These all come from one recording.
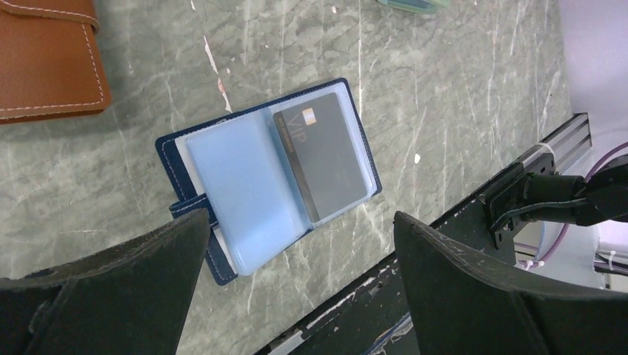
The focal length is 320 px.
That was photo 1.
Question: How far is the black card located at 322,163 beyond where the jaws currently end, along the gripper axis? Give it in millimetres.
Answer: 79

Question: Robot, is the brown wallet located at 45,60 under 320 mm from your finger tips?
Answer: yes

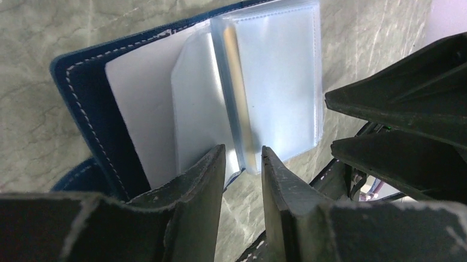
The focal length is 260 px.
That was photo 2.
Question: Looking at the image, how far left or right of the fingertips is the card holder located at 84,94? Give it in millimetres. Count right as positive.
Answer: -58

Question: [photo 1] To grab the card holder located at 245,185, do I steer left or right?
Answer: left

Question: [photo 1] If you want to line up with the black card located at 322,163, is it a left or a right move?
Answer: right

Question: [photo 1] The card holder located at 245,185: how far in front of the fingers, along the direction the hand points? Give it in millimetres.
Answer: 45

